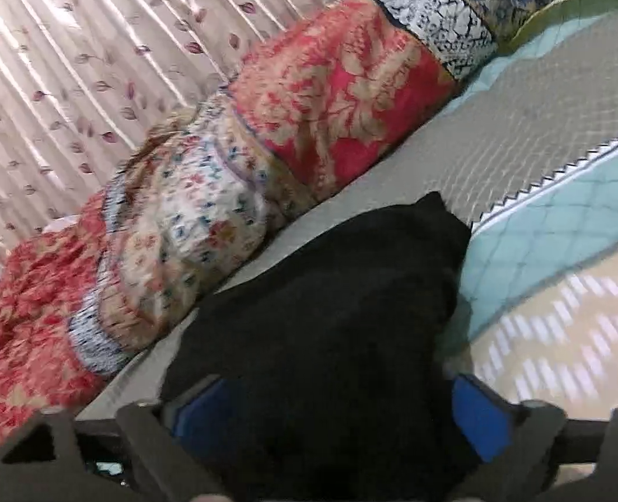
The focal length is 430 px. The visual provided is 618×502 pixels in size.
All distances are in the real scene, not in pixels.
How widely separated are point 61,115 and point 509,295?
1.304 metres

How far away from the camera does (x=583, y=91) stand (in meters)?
0.262

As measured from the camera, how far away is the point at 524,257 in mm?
202

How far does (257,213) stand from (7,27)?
112.7cm

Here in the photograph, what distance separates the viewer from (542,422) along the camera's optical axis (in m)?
0.075

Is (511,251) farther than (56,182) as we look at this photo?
No

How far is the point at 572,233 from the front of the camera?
0.186 metres

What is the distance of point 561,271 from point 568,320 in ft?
0.097

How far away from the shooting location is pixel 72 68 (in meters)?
1.039

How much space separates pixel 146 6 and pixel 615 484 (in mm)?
1257

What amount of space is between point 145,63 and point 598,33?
1.079 m

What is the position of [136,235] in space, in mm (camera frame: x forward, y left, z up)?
(602, 250, 25)

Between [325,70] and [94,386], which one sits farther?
[94,386]

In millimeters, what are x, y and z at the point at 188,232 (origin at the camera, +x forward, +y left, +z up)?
(560, 159, 26)

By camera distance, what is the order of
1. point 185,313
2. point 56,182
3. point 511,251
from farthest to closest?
point 56,182
point 185,313
point 511,251

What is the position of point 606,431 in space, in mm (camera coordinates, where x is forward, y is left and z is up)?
(68, -60, -36)

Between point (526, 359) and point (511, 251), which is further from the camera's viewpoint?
point (511, 251)

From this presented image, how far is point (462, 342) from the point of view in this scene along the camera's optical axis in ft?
0.627

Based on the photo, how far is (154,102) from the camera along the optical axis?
1108mm

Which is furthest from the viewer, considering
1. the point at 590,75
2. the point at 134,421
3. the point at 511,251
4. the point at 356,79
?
the point at 356,79

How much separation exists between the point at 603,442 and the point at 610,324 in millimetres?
96

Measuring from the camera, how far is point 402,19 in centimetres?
47.8

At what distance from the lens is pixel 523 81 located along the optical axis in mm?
350
